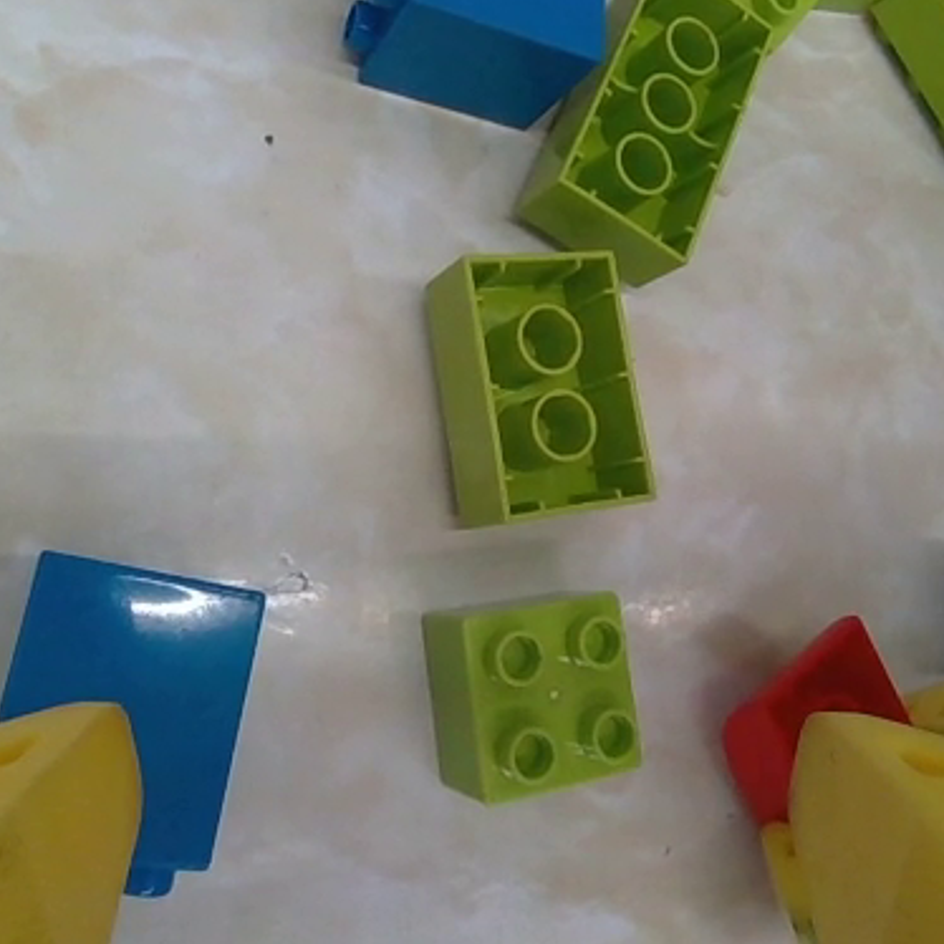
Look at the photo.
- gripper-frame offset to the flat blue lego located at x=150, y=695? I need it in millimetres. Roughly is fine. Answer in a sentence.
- Using the gripper's own axes, the move from the fingertips to the flat blue lego located at x=150, y=695 is 43 millimeters left, 25 millimeters down and 35 millimeters forward.
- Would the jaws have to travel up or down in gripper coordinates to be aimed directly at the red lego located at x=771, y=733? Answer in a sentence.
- In the gripper's own frame, pointing straight at the red lego located at x=771, y=733 requires the gripper to move down.
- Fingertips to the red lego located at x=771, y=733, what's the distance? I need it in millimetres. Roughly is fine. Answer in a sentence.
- The red lego located at x=771, y=733 lies roughly 115 millimeters from the fingertips.
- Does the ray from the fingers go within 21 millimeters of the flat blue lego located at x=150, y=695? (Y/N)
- N.
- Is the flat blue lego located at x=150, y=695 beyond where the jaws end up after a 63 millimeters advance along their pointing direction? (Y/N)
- N.
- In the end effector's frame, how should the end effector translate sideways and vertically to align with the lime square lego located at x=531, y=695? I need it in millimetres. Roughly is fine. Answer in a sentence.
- The sideways and vertical offset from the gripper's axis to the lime square lego located at x=531, y=695 is 11 millimeters right and 49 millimeters down.
